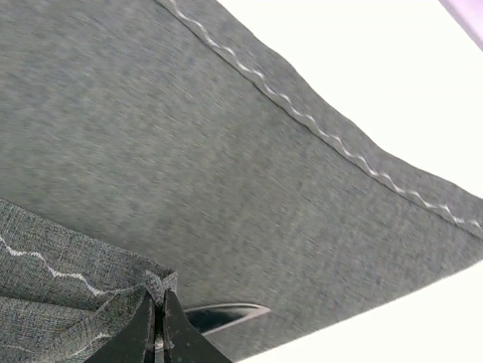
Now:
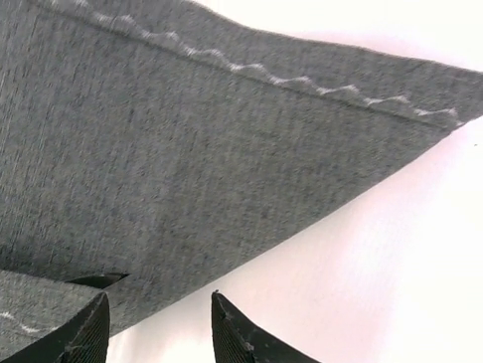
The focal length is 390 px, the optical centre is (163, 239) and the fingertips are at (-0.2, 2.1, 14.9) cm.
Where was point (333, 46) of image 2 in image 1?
[437, 177]
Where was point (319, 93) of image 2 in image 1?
[425, 206]
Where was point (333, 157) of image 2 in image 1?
[427, 251]
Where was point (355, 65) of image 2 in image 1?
[450, 194]
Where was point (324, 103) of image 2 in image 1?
[426, 213]
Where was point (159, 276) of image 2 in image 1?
[300, 312]
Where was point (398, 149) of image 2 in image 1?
[468, 256]
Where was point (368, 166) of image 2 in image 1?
[448, 263]
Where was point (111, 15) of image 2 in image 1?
[301, 112]
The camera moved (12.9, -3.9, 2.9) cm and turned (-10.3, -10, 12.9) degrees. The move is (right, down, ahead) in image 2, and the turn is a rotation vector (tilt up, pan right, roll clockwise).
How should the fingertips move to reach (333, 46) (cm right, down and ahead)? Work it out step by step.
In image 1: (437, 177)
Lens distortion: small
Corrected for the turn = (437, 177) rotated by (10.3, 10, -12.9) degrees = (543, 2)
Parallax in x = 543 - 333 = 210 px
Pixels from centre = 543 - 163 = 380 px
Depth = (focal length * move right - pixels from centre * move ahead) / parallax = (390 * 12.9 - 380 * 2.9) / 210 = (5031 - 1102) / 210 = 3929 / 210 = 18.7 cm
Right of the camera ~ 8.3 cm
Down from the camera ~ -9.4 cm
Offset = (right, down, depth) - fingertips = (8.3, -9.4, 18.7) - (-0.2, 2.1, 14.9) = (8.5, -11.5, 3.8) cm
Between the fingers? no
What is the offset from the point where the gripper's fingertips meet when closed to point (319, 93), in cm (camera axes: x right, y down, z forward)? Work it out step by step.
In image 1: (425, 206)
Lens distortion: small
Corrected for the turn = (425, 206) rotated by (10.3, 10, -12.9) degrees = (529, 43)
Parallax in x = 529 - 319 = 210 px
Pixels from centre = 529 - 163 = 366 px
Depth = (focal length * move right - pixels from centre * move ahead) / parallax = (390 * 12.9 - 366 * 2.9) / 210 = (5031 - 1061.4) / 210 = 3969.6 / 210 = 18.9 cm
Right of the camera = (x - centre x) * depth / focal length = (319 - 163) * 18.9 / 390 = 7.6 cm
Down from the camera = (y - centre y) * depth / focal length = (93 - 239) * 18.9 / 390 = -7.1 cm
Offset = (right, down, depth) - fingertips = (7.6, -7.1, 18.9) - (-0.2, 2.1, 14.9) = (7.8, -9.2, 4.0) cm
Between the fingers? no
